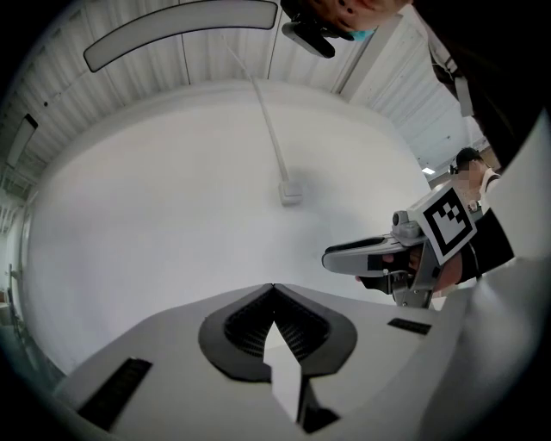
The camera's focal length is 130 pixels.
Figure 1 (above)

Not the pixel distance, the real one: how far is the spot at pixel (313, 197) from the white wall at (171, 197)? 58.9 cm
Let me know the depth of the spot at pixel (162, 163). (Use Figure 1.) 46.0 cm
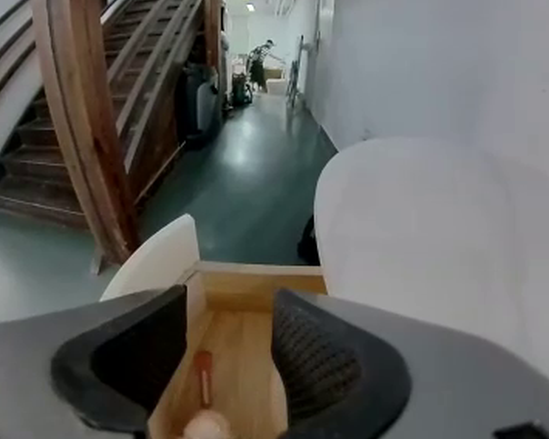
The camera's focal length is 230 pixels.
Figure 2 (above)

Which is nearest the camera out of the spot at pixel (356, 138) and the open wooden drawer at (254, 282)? the open wooden drawer at (254, 282)
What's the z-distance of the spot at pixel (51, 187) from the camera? 106.6 cm
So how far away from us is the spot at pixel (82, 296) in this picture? 84.2 cm
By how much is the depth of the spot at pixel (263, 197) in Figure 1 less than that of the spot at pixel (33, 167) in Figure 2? 50.3 cm
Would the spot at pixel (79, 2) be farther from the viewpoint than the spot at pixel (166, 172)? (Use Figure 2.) no
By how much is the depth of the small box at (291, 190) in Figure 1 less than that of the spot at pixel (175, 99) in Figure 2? 106.1 cm
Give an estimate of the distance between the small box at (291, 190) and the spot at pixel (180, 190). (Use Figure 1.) 44.0 cm
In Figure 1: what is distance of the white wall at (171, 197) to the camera 43.6 cm
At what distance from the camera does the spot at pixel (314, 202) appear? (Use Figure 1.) 54.7 cm
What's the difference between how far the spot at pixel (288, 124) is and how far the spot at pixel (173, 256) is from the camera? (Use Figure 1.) 26.6 cm
